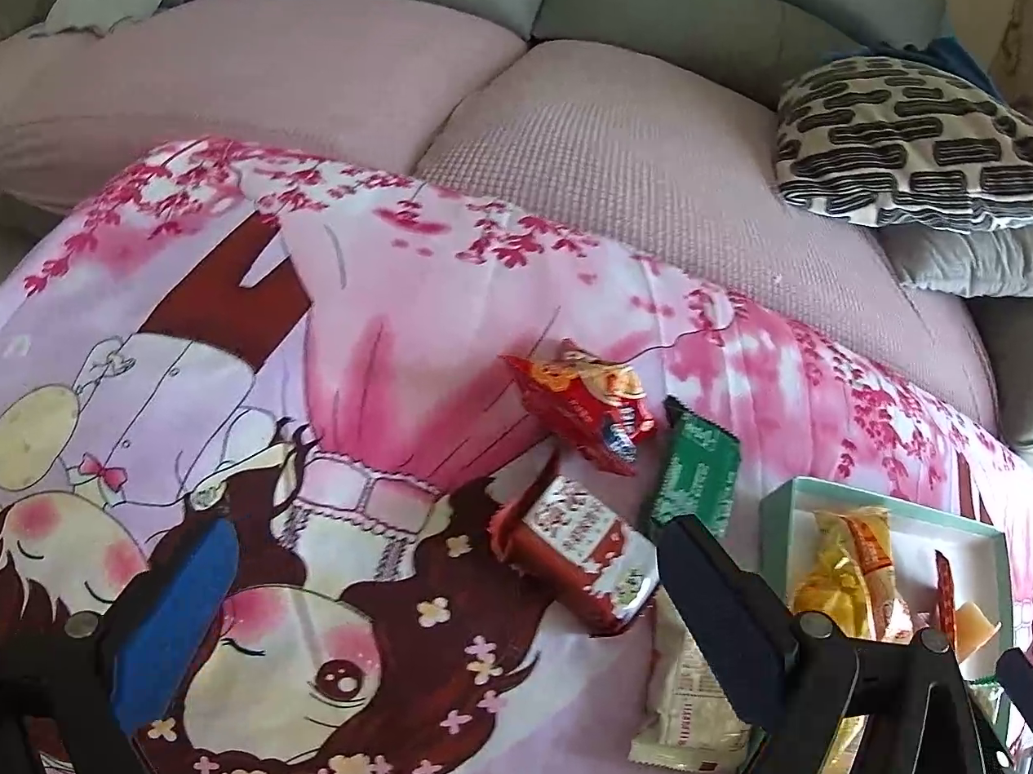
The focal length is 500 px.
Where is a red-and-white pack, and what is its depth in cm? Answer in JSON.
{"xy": [576, 553], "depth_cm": 18.9}
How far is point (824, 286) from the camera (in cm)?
34.7
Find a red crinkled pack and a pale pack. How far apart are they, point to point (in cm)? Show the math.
Red crinkled pack: at (581, 405), depth ≈ 20.4 cm
Pale pack: at (687, 704), depth ≈ 15.8 cm
Offset across the image ≈ 13.1 cm
Depth offset = 20.4 - 15.8 = 4.6 cm
Distance = sqrt(offset across the image^2 + depth offset^2) = sqrt(13.1^2 + 4.6^2) = 13.9 cm
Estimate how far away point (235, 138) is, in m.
0.402
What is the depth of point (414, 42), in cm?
56.1
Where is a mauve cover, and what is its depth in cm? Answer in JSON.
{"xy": [609, 158], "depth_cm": 39.7}
